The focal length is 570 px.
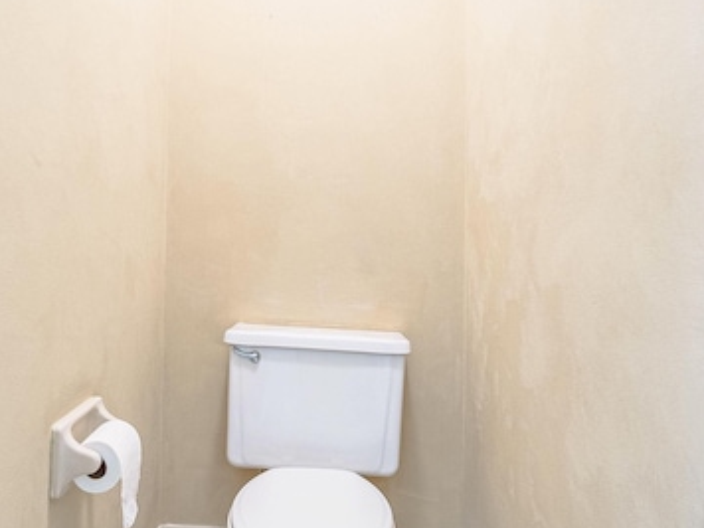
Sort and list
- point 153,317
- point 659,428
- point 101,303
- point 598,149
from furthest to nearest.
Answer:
1. point 153,317
2. point 101,303
3. point 598,149
4. point 659,428

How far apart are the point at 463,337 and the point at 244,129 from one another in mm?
948

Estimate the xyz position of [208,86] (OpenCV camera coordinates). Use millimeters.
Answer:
(-460, -571, 1729)

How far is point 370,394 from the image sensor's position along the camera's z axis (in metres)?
1.67

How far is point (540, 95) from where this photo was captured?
122 centimetres

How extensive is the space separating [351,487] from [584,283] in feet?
2.61

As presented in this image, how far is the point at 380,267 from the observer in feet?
5.90

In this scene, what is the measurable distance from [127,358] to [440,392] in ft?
3.13

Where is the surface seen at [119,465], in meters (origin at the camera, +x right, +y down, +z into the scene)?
(-0.45, 0.39, 1.11)

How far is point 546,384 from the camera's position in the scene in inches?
47.9

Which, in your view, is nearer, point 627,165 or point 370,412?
point 627,165

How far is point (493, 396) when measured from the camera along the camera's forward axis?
1.56m

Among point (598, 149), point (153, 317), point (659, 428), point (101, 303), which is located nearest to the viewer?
point (659, 428)

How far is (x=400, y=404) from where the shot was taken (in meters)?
1.69

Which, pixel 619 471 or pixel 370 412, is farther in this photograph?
pixel 370 412

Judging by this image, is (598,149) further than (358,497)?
No

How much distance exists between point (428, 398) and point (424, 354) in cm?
14

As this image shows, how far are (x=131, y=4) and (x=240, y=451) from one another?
4.18 feet

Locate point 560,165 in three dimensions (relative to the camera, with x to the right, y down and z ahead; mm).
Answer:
(406, -199, 1130)

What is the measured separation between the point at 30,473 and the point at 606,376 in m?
0.99

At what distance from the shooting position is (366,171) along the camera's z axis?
1.77 m

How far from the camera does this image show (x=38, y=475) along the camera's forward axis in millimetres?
1015

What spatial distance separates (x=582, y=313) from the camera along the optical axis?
1.05 m
